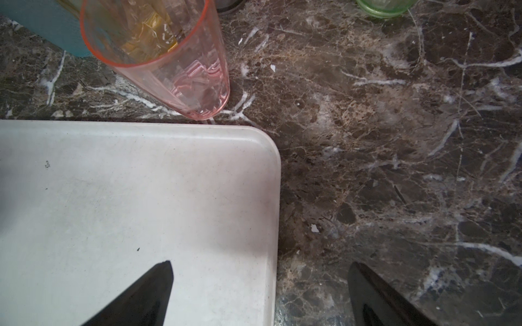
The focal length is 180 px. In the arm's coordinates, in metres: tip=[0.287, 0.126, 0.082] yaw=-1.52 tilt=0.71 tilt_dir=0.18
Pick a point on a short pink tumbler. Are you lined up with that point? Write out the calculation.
Short pink tumbler: at (176, 75)
Going straight down, the gripper lands at: (268, 249)
Gap right in the picture: about -0.053 m
Gap up in the picture: about 0.108 m
Picture right, in the arm's axes = (cos(yaw), sin(yaw)) = (cos(-1.52), sin(-1.52)) = (0.051, -0.999)
Picture up, in the arm's axes = (-sin(yaw), cos(yaw)) = (0.999, 0.051)
Move = gap right * picture right + gap up * picture up = -0.053 * (0.051, -0.999) + 0.108 * (0.999, 0.051) = (0.105, 0.058) m
Goal = tip + move = (0.287, 0.126) + (0.105, 0.058) = (0.392, 0.184) m
Distance to move = sqrt(0.105^2 + 0.058^2) = 0.120 m
Lined up (within 0.02 m)? 0.120 >= 0.02, so no
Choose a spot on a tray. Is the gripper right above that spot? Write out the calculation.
Tray: at (120, 197)
Going straight down, the gripper lands at: (268, 249)
Gap right in the picture: about -0.148 m
Gap up in the picture: about 0.043 m
Picture right, in the arm's axes = (cos(yaw), sin(yaw)) = (cos(-1.52), sin(-1.52)) = (0.051, -0.999)
Picture up, in the arm's axes = (-sin(yaw), cos(yaw)) = (0.999, 0.051)
Move = gap right * picture right + gap up * picture up = -0.148 * (0.051, -0.999) + 0.043 * (0.999, 0.051) = (0.035, 0.150) m
Goal = tip + move = (0.287, 0.126) + (0.035, 0.150) = (0.322, 0.276) m
Distance to move = sqrt(0.035^2 + 0.150^2) = 0.154 m
Lined up (within 0.02 m)? 0.154 >= 0.02, so no
